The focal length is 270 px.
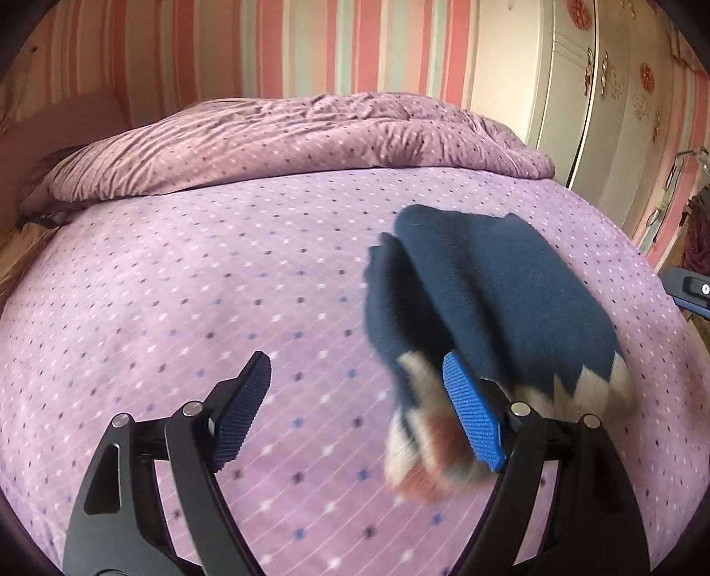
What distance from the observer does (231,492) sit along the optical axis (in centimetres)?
15.6

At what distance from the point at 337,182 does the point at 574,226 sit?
57.8cm

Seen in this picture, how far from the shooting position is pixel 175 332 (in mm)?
272

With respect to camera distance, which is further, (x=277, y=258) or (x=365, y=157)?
(x=365, y=157)

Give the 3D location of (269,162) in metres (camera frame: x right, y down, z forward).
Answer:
(-0.203, -0.289, 0.587)

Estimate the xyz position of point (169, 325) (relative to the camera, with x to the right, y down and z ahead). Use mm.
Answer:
(-228, 51, 280)

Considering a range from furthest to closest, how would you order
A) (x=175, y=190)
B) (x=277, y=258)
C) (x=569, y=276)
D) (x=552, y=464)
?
(x=175, y=190) > (x=277, y=258) > (x=569, y=276) > (x=552, y=464)

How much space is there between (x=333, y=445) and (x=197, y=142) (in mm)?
728

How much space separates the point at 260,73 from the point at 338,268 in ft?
4.760

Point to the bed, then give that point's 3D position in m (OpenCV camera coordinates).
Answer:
(178,274), at (-0.263, -0.014, 0.348)

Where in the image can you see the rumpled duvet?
(288, 133)

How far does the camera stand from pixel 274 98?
48.44 inches

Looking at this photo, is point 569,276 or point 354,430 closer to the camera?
point 354,430

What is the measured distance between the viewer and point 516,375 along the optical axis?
158 mm

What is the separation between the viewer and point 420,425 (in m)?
0.143

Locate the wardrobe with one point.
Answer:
(599, 110)

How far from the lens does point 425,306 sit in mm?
217

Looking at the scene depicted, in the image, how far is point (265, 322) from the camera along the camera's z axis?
0.295m

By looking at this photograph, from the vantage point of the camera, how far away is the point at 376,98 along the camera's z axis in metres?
0.751

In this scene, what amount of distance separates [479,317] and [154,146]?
840mm
